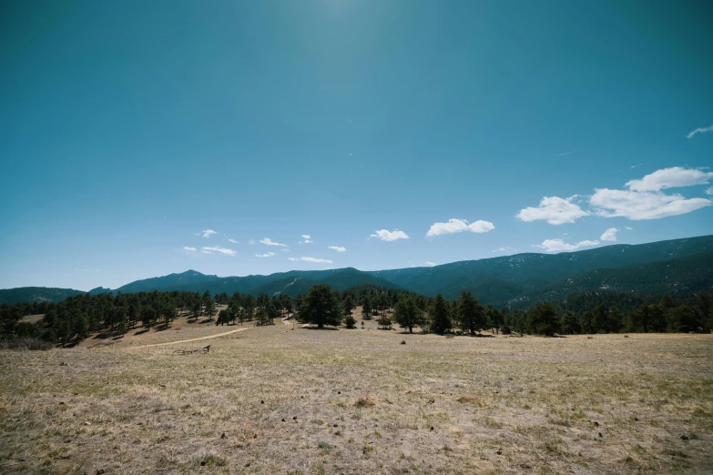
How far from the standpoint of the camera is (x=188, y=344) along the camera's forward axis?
4128cm

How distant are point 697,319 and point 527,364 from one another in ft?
317

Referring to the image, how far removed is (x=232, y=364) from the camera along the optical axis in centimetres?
2436

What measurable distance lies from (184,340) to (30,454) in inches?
1896

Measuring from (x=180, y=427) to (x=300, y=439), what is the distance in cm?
499

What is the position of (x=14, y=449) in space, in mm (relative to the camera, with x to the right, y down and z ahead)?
(-10798, 6677, 8719)

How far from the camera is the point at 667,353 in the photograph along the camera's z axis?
29453 millimetres

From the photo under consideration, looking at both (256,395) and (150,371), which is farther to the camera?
(150,371)

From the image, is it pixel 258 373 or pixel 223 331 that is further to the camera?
pixel 223 331

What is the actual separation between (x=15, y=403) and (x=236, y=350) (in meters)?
22.6

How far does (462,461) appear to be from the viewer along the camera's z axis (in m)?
8.66

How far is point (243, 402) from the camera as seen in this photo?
14.0 metres

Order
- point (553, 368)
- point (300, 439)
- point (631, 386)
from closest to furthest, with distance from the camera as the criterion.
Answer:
point (300, 439)
point (631, 386)
point (553, 368)

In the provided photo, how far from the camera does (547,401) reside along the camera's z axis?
14.6m

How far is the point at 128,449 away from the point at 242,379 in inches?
393

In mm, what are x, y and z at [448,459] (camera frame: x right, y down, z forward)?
(2919, 7066, 8773)

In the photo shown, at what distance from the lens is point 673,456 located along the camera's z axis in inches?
352

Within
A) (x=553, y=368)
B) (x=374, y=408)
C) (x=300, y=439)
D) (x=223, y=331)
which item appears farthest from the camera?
(x=223, y=331)

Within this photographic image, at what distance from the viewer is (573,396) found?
15.5 metres

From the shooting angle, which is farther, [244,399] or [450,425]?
[244,399]

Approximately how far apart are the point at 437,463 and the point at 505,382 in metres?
13.3

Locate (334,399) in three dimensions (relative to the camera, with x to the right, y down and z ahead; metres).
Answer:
(-1.18, 8.74, 14.87)

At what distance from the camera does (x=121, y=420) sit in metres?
11.4
